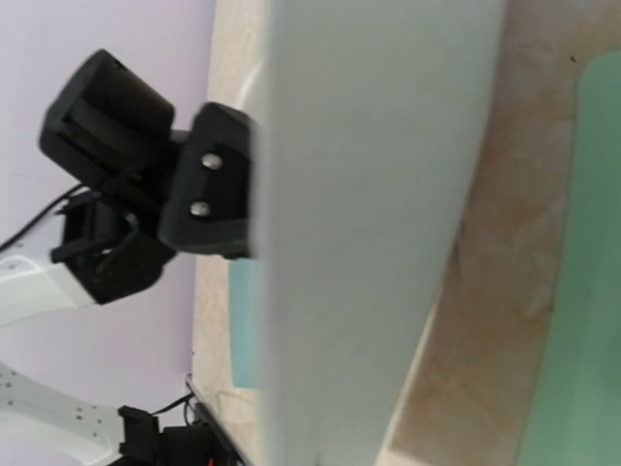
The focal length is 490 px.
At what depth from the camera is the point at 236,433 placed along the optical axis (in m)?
0.545

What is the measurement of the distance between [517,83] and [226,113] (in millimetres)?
126

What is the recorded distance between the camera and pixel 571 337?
169mm

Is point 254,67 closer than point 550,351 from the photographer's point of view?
No

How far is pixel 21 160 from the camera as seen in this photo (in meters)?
0.720

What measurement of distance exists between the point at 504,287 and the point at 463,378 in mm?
49

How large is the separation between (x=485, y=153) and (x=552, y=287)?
0.069 m

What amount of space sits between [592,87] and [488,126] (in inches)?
2.16

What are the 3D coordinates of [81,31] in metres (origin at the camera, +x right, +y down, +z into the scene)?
(-0.380, -0.341, 0.759)

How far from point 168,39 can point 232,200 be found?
0.732 metres

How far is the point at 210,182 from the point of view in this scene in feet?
0.673

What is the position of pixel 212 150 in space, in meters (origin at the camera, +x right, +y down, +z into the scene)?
(-0.039, -0.034, 0.204)

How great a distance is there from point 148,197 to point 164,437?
0.396m

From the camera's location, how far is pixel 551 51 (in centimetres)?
18.1

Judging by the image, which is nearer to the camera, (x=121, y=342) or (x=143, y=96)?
(x=143, y=96)

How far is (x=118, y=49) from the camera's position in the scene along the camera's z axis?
2.587 feet

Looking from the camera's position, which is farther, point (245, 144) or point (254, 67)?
point (254, 67)

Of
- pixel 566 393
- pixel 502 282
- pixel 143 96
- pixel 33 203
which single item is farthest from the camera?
pixel 33 203

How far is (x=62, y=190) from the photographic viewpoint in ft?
2.453

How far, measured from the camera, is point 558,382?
17.2 centimetres

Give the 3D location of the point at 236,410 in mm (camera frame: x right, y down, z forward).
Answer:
(-80, 204, 550)

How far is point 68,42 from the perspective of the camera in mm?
751

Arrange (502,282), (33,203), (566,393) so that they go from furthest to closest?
(33,203), (502,282), (566,393)
